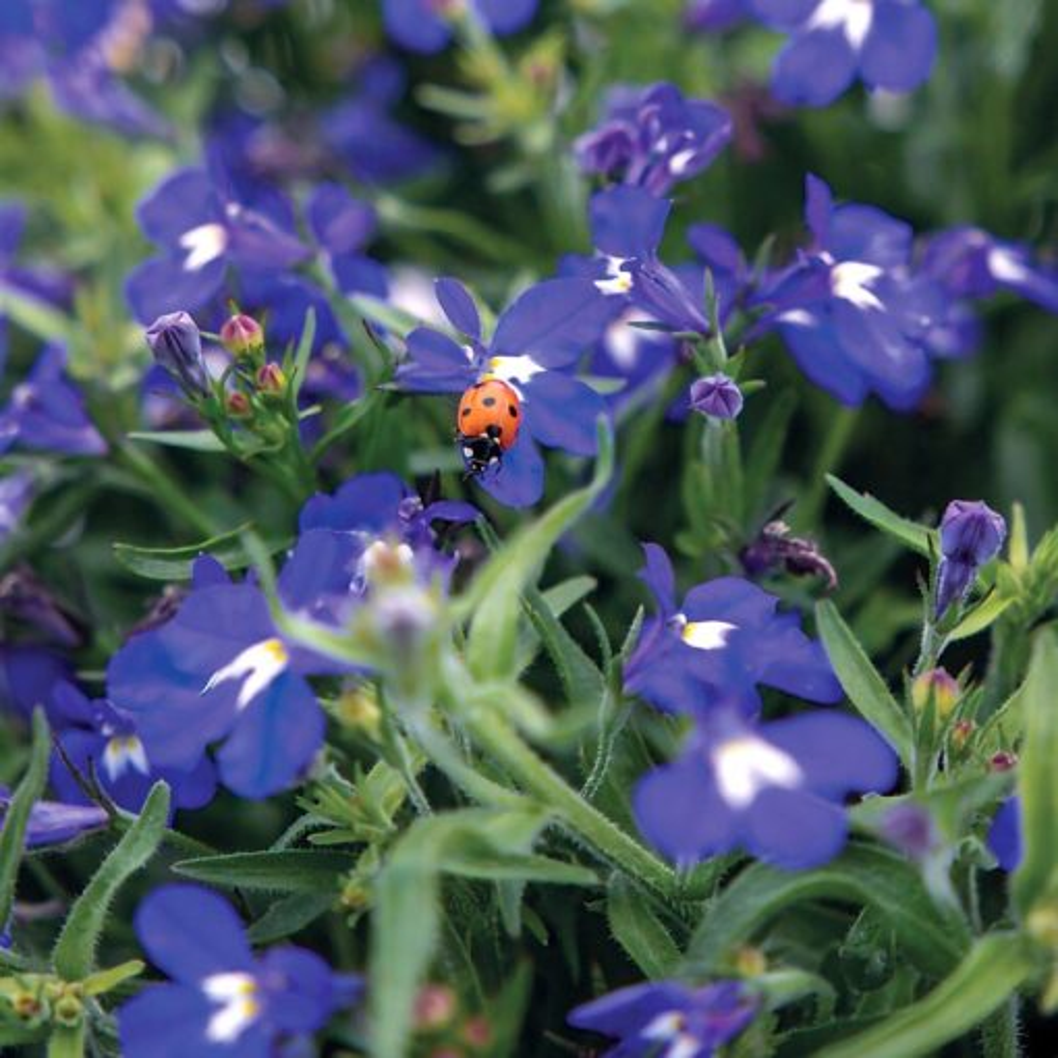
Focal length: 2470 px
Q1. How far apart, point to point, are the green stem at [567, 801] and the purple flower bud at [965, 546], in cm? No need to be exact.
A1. 4 centimeters.

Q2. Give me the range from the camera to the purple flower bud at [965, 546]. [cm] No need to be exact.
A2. 18 centimeters.

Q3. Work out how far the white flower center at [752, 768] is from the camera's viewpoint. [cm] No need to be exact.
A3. 16 centimeters.

